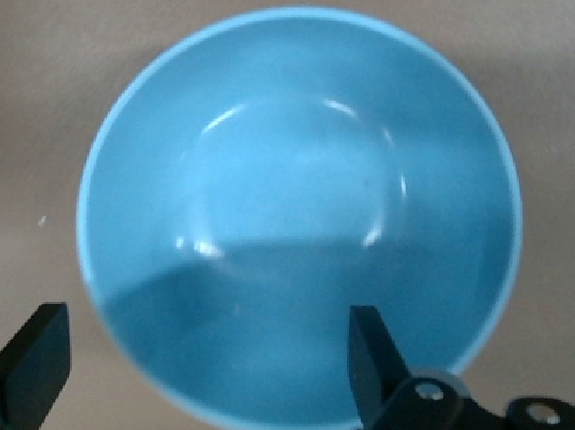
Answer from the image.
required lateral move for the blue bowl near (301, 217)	Right
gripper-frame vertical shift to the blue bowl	Up by 1.1in
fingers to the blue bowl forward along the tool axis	1.9in
